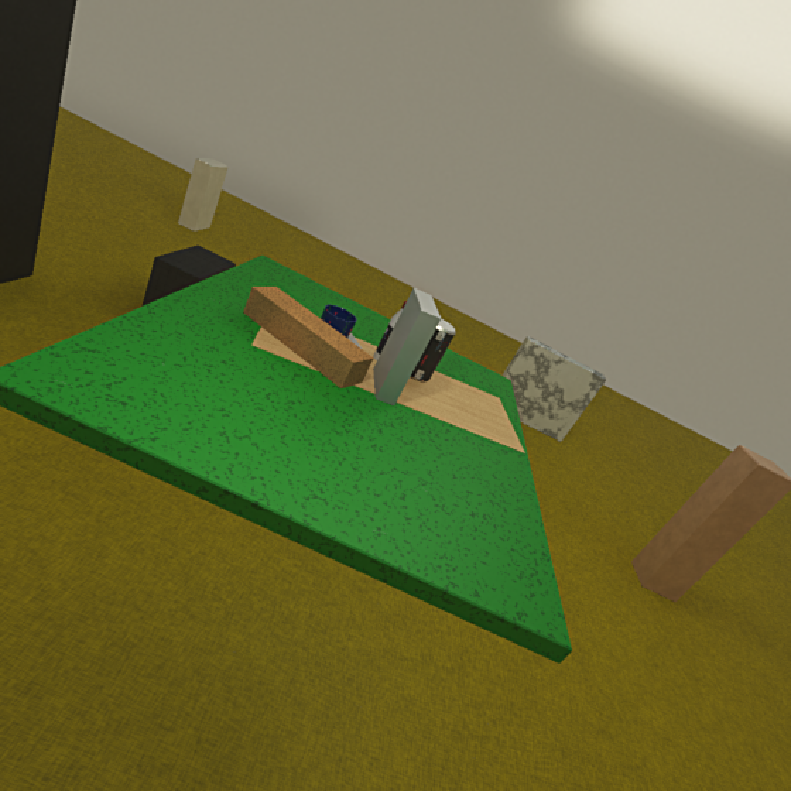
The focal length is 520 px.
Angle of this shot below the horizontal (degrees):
24 deg
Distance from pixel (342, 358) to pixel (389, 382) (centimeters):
9 centimeters
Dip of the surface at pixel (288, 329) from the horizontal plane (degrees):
90 deg
